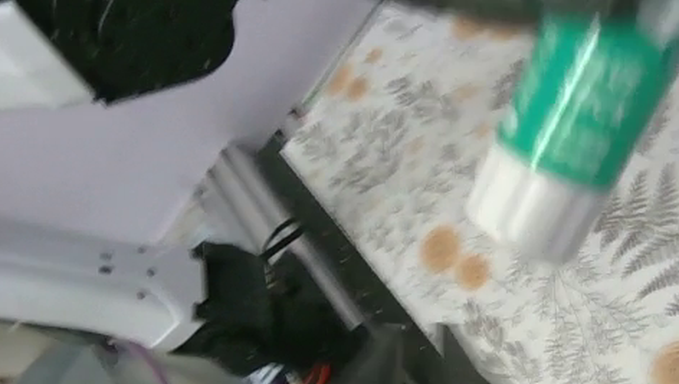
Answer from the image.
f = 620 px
Next: the spot at (484, 189) or the spot at (425, 383), which is closer to the camera? Out of the spot at (484, 189) and the spot at (425, 383), closest to the camera is the spot at (484, 189).
Please give distance of the glue stick located at (590, 81) from the spot at (249, 64). Roughly is fine. The straight-line distance between the glue stick located at (590, 81) and the spot at (249, 64) is 70 cm.
What distance is the glue stick located at (590, 81) from the camera at? Roughly is fine. Measured from the camera, the glue stick located at (590, 81) is 8 cm away.
Give me the direct distance from the spot at (121, 137) to the spot at (649, 105). Roughly is fine. Taking depth into account, the spot at (121, 137) and the spot at (649, 105) are 71 cm apart.
